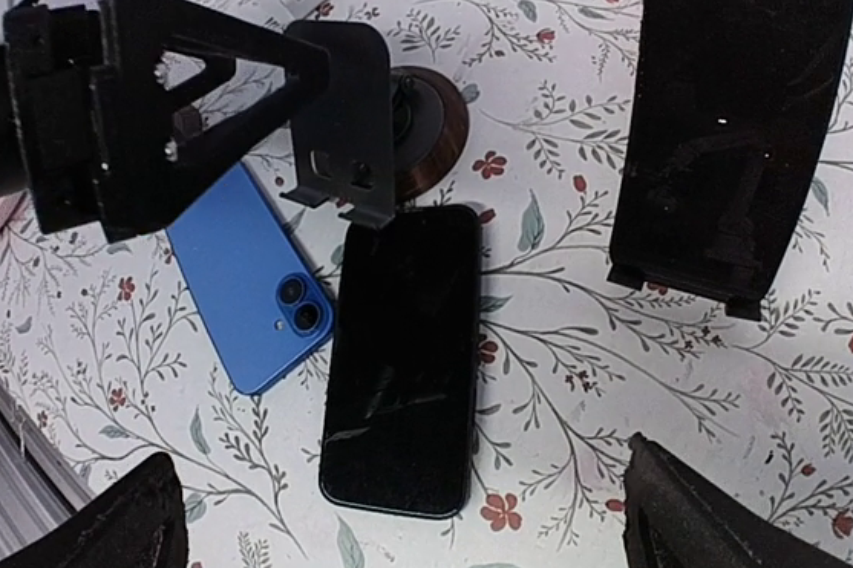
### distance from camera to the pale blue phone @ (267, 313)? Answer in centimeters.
27.0

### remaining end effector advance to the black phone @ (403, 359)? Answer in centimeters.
12.0

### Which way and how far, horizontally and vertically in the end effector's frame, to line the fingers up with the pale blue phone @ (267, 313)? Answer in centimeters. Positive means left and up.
(7.0, -7.4)

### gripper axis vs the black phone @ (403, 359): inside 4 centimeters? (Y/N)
N.

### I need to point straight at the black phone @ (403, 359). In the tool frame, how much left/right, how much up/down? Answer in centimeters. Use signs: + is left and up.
(-0.2, -7.0)

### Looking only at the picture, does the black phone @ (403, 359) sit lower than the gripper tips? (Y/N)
N.

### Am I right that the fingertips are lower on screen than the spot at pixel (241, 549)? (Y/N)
N.

